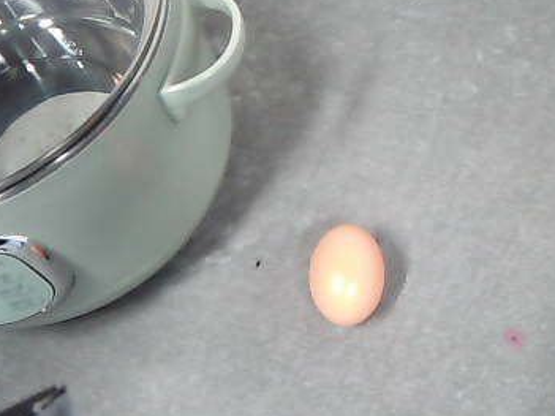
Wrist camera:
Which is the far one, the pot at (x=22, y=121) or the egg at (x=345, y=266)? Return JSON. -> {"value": "pot"}
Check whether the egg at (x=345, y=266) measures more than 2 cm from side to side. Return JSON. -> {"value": true}
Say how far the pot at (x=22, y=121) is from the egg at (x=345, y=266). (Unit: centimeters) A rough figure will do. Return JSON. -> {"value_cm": 25}
